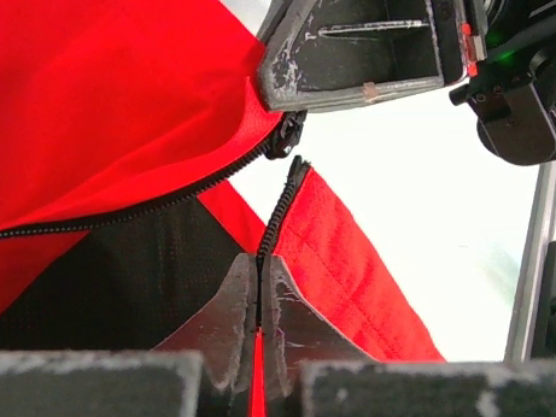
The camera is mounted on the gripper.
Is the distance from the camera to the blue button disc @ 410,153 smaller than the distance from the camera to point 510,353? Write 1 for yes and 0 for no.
Blue button disc not found.
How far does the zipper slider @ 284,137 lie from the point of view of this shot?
Approximately 168 millimeters.
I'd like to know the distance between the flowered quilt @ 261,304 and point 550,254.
Not in view.
